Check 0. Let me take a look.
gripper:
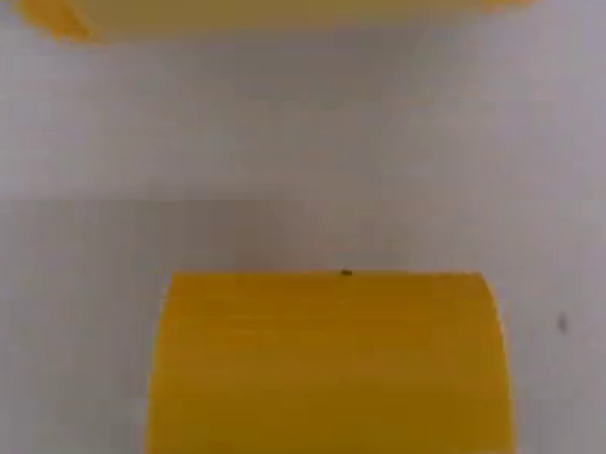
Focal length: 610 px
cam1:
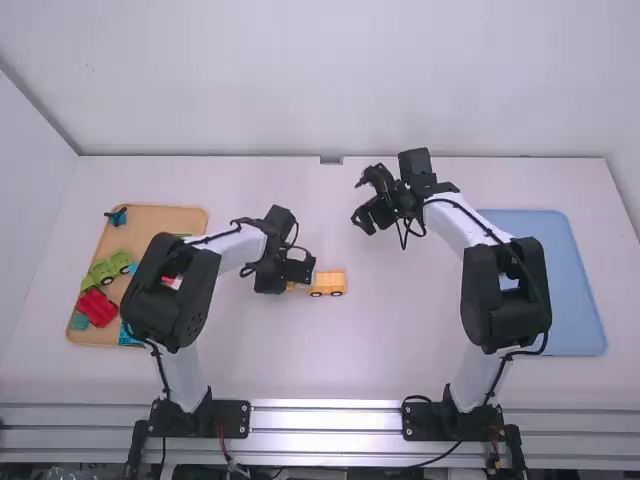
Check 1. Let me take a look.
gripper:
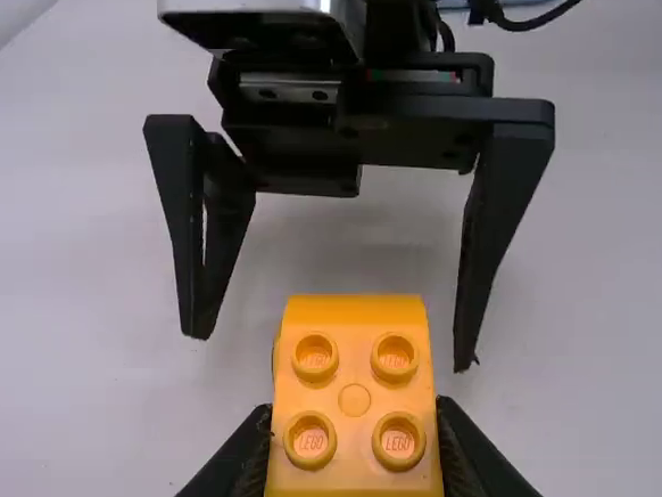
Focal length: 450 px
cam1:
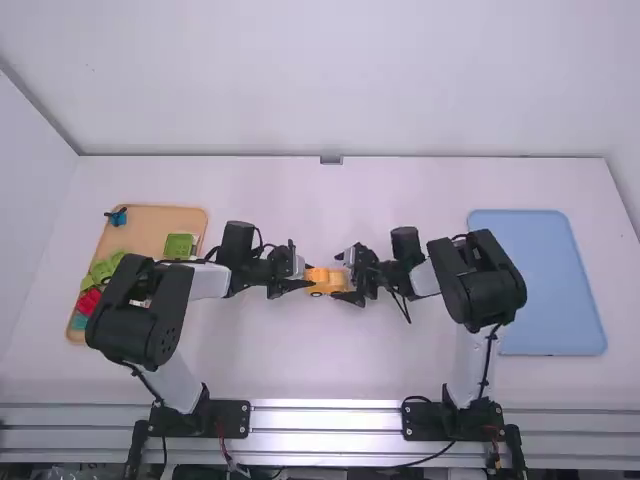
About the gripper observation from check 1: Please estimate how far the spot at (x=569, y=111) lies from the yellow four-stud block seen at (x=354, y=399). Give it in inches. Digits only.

11.2

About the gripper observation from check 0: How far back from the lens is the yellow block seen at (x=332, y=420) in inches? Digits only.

2.3

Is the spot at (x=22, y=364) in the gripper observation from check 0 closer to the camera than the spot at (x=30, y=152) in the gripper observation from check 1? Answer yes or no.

yes

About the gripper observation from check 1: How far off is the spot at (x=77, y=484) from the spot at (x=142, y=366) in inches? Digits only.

2.0

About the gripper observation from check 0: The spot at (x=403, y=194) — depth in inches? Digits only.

3.3

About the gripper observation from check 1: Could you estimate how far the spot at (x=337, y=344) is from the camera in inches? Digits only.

3.5

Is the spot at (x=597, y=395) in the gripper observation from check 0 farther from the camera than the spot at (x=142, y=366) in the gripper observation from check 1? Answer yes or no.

no

